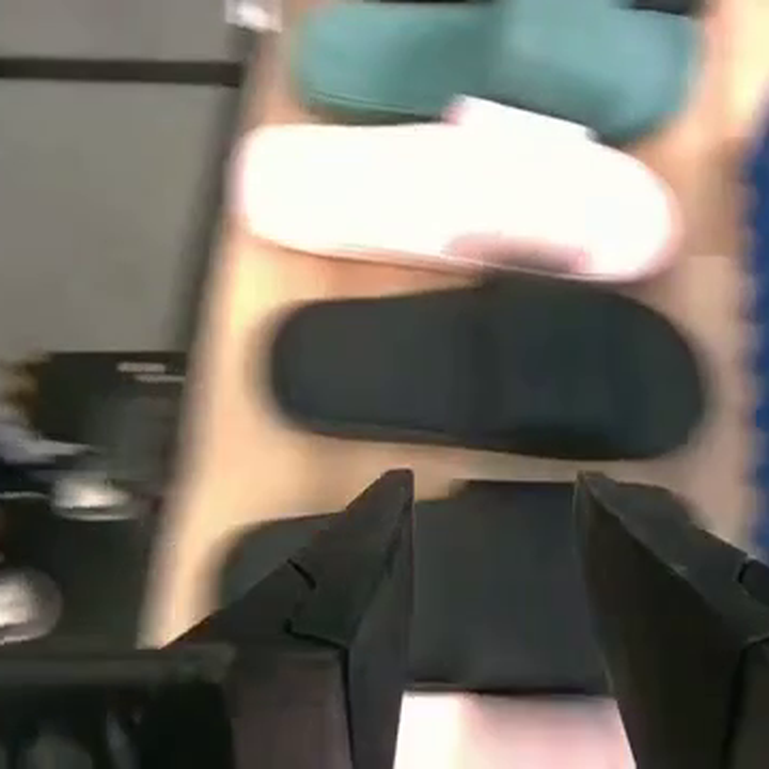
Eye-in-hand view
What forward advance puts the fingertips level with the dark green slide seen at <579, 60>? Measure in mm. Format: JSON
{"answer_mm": 359}
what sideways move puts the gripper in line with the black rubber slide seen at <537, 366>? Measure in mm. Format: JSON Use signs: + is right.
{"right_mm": 37}
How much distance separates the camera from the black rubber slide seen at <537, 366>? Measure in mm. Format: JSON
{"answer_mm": 362}
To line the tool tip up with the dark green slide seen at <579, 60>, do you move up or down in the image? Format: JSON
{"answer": "up"}
